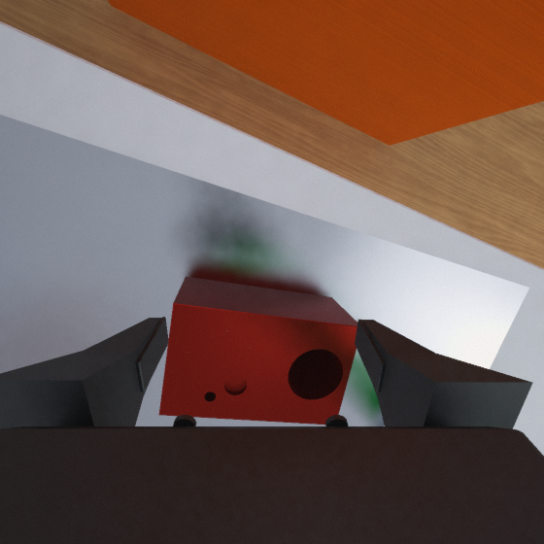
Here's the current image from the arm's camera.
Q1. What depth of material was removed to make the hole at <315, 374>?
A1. 6.0 cm

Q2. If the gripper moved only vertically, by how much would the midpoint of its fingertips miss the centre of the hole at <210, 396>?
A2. 9.3 cm

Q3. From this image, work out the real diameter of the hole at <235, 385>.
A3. 1.6 cm

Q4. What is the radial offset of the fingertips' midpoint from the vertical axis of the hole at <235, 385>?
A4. 8.1 cm

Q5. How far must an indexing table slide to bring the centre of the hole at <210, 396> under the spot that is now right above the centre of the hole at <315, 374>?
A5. 8.0 cm

